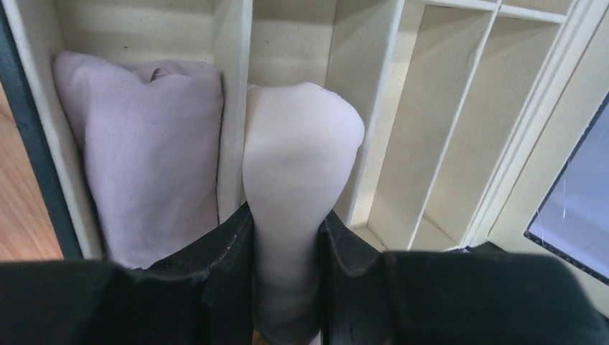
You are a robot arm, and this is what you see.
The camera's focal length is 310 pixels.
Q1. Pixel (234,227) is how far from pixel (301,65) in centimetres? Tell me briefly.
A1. Just about 9.6 cm.

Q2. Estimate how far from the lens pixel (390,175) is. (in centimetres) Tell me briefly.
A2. 22.1 cm, roughly.

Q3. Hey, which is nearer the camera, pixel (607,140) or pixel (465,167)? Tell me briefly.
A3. Pixel (607,140).

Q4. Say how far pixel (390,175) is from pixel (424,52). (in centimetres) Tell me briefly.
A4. 8.4 cm or so.

